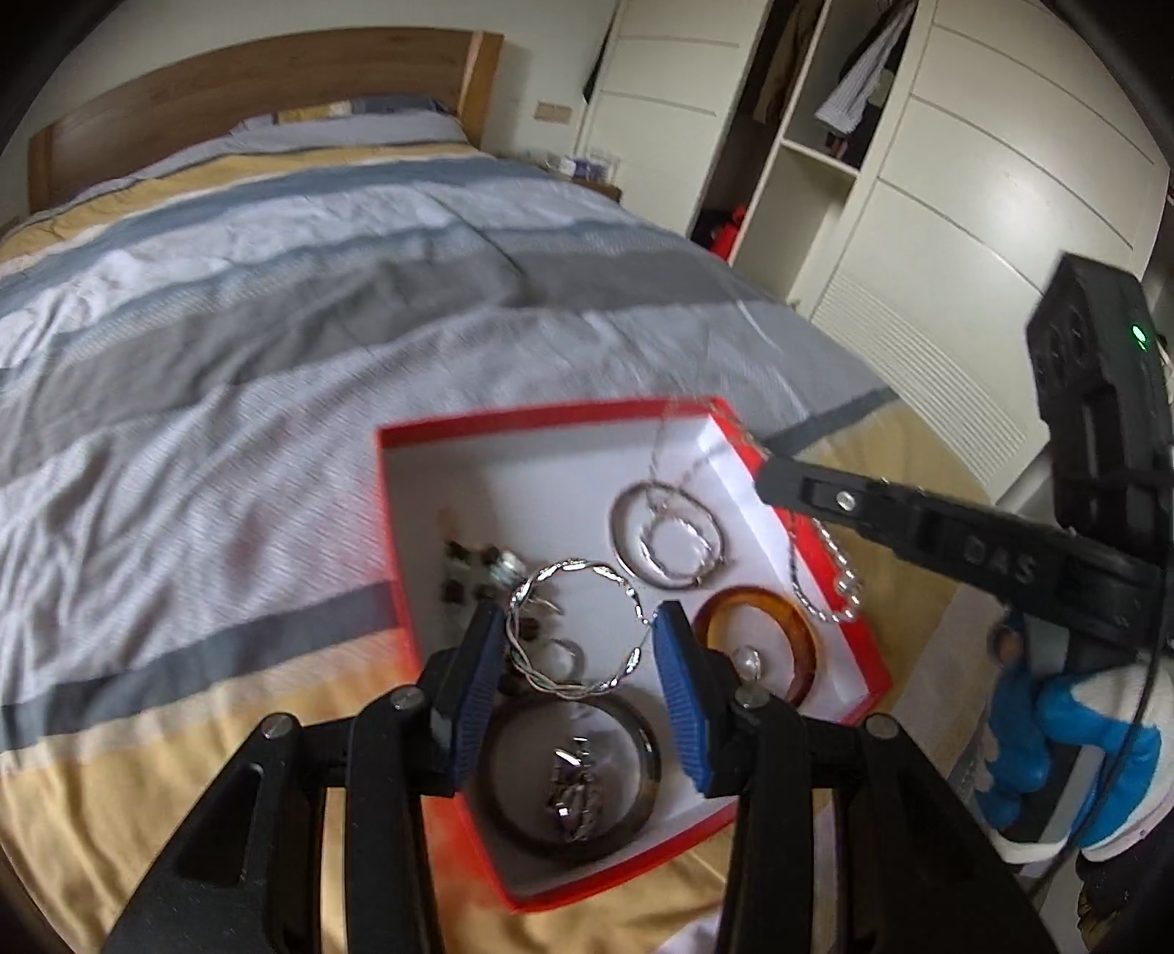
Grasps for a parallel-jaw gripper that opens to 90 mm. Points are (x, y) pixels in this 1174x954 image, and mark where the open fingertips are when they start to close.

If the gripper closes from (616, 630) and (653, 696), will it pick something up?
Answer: Yes

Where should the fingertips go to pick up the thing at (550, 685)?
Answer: [[497, 666], [650, 644]]

